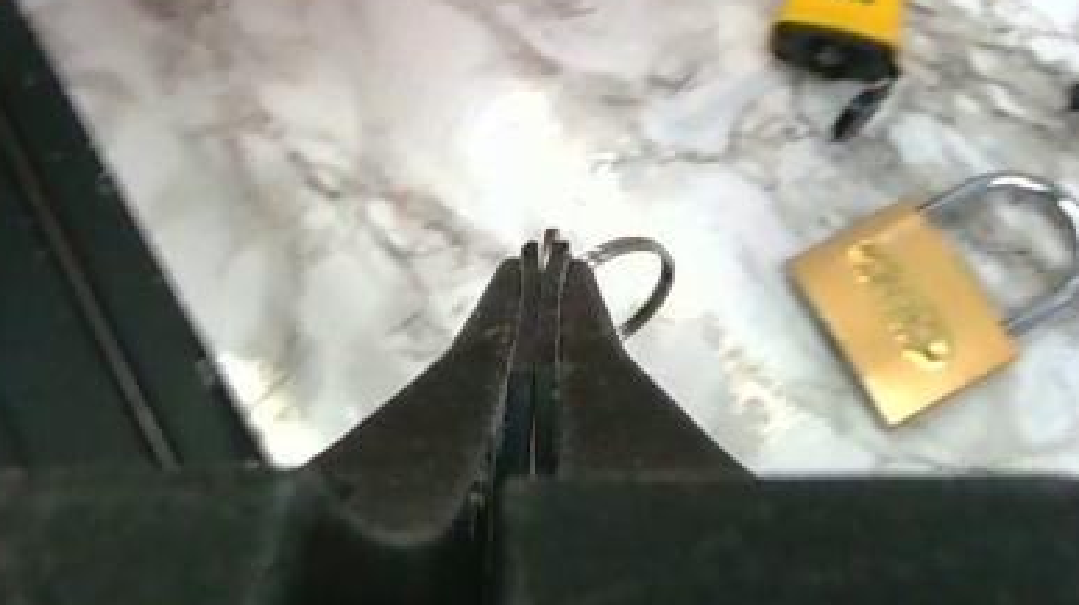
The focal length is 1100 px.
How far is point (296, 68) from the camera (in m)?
0.463
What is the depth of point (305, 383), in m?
0.404
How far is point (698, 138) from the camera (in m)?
0.424
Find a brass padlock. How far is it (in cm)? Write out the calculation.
Position in the image: (885, 285)
Edge pixels: (918, 207), (1005, 362)
Size in the image = sqrt((1005 - 918)^2 + (362 - 207)^2) = 178 px
Physical size: about 5.9 cm
Depth = focal length * physical size / size in the image = 1100 * 5.9 / 178 = 36.5 cm
